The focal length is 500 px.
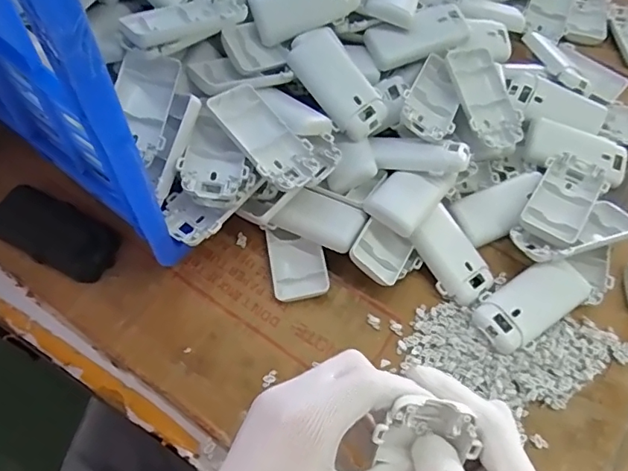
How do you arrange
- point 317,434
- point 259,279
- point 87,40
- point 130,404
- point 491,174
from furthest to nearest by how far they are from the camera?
point 491,174, point 259,279, point 130,404, point 317,434, point 87,40

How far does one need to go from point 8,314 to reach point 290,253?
0.785ft

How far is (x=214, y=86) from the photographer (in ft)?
1.28

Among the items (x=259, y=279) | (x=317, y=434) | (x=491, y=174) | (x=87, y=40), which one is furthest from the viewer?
(x=491, y=174)

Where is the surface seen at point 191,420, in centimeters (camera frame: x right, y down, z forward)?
(-9.3, 14.0, 37.6)

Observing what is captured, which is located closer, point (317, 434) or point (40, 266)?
point (317, 434)

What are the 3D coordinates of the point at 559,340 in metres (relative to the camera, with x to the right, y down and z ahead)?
(0.192, 0.082, 0.406)

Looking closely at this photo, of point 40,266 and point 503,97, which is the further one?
point 503,97

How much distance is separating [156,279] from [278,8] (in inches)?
9.88

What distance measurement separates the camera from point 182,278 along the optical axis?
0.42 metres

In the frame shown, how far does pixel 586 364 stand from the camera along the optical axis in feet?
1.32

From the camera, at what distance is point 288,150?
397 millimetres

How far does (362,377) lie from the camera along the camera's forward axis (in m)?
0.26

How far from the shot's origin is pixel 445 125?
43.8cm

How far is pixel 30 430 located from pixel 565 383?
104.0 centimetres

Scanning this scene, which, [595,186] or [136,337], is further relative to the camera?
[595,186]

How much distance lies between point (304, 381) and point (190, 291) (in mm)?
183

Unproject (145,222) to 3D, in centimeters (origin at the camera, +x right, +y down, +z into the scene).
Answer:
(-11.6, -0.9, 33.9)

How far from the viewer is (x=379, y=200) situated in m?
0.40

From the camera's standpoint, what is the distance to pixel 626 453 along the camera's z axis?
0.38 metres

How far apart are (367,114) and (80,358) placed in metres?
0.31

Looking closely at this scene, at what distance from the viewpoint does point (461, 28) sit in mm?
469

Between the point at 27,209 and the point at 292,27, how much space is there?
0.901 feet
